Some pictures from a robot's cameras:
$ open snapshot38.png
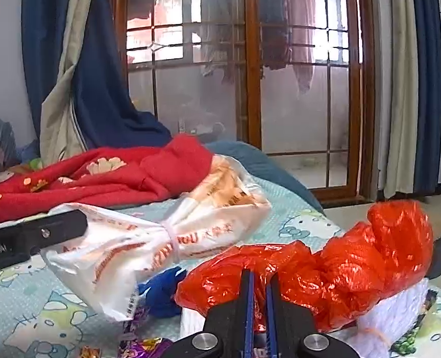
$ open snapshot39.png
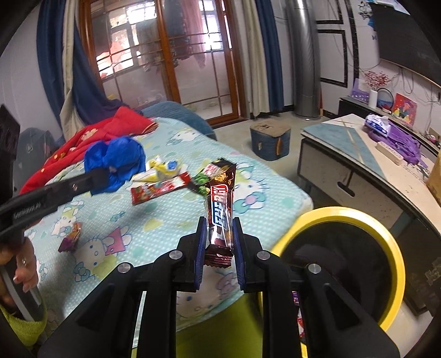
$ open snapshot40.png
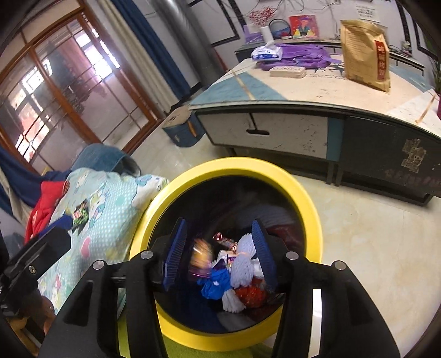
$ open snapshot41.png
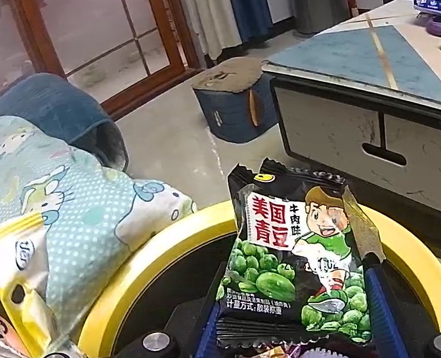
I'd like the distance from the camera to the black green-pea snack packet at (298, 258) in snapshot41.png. Around 0.4 ft.
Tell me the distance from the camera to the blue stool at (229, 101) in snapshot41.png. Somewhere near 4.2 ft.
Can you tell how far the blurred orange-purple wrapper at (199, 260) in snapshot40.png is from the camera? I'd say 1.1 ft.
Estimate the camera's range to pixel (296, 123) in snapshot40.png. I'd say 1.7 ft.
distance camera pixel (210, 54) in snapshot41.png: Close to 6.8 ft.
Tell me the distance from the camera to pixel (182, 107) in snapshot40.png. Looks like 4.4 ft.
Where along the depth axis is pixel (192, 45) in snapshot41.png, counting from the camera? It's about 7.1 ft away.
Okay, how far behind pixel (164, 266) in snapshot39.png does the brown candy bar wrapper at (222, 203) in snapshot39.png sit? Approximately 0.2 ft.
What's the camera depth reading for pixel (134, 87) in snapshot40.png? Looks like 5.6 ft.
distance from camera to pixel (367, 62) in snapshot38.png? Approximately 6.3 ft.
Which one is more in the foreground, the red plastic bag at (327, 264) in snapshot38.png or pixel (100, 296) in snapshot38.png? The red plastic bag at (327, 264) in snapshot38.png is nearer the lens.
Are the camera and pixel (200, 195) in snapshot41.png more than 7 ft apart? No.
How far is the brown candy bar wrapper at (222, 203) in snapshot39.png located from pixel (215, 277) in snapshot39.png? About 0.3 ft apart.
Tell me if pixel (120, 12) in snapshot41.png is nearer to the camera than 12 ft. Yes.
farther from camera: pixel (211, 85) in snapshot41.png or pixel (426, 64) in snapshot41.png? Probably pixel (211, 85) in snapshot41.png.
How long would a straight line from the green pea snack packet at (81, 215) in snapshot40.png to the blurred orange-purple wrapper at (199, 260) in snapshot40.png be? Just about 0.9 ft.
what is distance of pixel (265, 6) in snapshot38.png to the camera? Its depth is about 5.8 ft.
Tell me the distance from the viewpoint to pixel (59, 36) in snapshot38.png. Looks like 4.1 ft.
